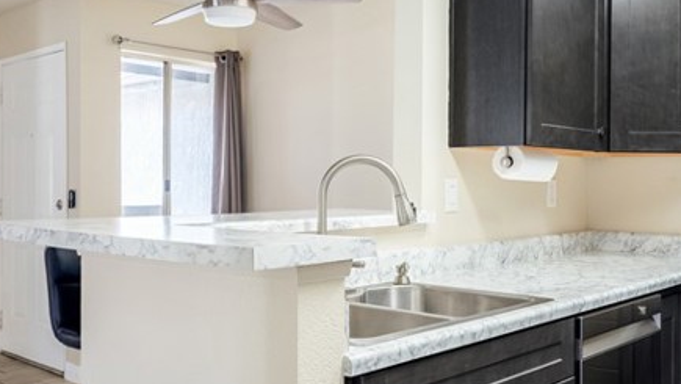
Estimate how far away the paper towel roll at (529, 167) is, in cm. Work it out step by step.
Edge pixels: (492, 161), (557, 170)
True size ≈ 25.9 cm
Size in the image = √((557 - 492)² + (170 - 161)²) = 66 px
Focal length ≈ 720 px
Depth = focal length × true size / size in the image = 720 × 25.9 / 66 = 282.5 cm
